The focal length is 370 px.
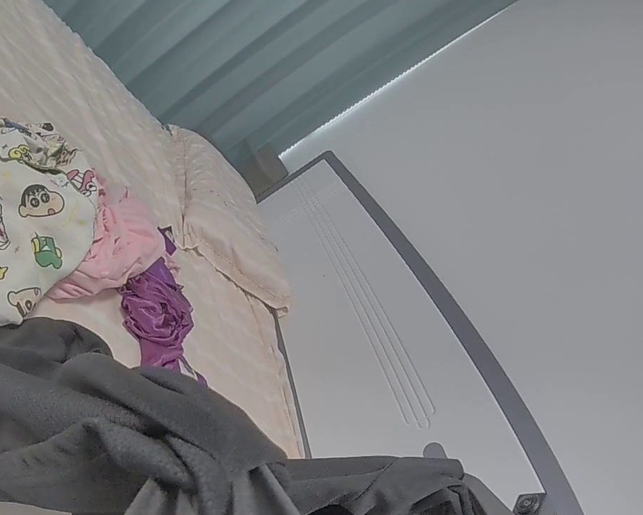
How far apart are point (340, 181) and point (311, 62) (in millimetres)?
668

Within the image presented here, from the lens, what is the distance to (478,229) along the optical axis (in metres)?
0.972

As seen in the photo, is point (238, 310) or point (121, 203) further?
point (238, 310)

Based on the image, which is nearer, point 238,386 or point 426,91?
point 238,386

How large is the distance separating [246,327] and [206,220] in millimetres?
282

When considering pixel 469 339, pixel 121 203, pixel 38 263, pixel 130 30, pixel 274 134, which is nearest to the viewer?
pixel 38 263

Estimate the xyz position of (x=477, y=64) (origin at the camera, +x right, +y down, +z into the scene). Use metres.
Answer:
(0.701, -0.796, 1.480)

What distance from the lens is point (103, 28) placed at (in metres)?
1.187

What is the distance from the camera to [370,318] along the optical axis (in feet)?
3.041

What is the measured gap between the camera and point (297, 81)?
164.2 cm

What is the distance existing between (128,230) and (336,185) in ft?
3.134

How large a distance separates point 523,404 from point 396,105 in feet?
4.294

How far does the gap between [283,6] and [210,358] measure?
146.8cm

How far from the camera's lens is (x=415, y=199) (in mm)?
1151

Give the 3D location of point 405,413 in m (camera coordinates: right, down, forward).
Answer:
(0.182, 0.310, 0.736)

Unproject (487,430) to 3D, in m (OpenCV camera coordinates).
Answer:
(0.317, 0.307, 0.642)

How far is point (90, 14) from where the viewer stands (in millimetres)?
1133

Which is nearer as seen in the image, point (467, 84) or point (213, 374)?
point (213, 374)

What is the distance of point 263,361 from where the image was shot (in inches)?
33.89

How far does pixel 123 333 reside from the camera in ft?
1.493

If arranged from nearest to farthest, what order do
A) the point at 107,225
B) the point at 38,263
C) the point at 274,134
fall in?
the point at 38,263 → the point at 107,225 → the point at 274,134

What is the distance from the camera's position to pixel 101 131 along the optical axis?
2.346ft

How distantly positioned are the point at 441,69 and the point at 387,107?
32.0cm
